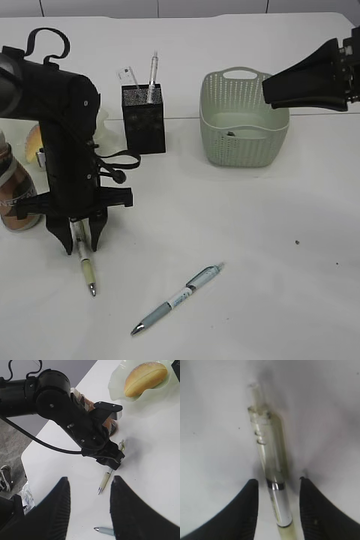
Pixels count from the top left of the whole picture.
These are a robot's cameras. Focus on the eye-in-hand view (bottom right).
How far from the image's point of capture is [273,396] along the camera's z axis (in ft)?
0.312

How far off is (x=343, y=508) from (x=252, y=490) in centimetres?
6.9

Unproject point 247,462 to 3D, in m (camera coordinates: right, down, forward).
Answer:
(-0.014, 0.008, 0.118)

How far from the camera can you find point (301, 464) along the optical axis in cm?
11.4

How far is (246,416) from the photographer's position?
0.336ft

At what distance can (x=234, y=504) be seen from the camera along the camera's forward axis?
0.088 meters

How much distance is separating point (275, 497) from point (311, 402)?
0.062 meters

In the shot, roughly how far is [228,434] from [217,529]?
5.6cm

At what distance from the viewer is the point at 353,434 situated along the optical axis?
0.331 ft

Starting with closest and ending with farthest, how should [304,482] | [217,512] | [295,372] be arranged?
[295,372], [304,482], [217,512]

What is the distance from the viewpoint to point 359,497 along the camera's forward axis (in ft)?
0.403

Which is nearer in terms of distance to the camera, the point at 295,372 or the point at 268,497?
the point at 295,372

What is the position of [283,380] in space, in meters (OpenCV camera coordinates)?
(0.007, -0.035, 0.091)

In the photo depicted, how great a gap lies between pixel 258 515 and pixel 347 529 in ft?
0.276

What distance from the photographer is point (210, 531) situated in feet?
0.223

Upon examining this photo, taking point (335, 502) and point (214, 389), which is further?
point (335, 502)

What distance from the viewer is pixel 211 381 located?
0.311 ft
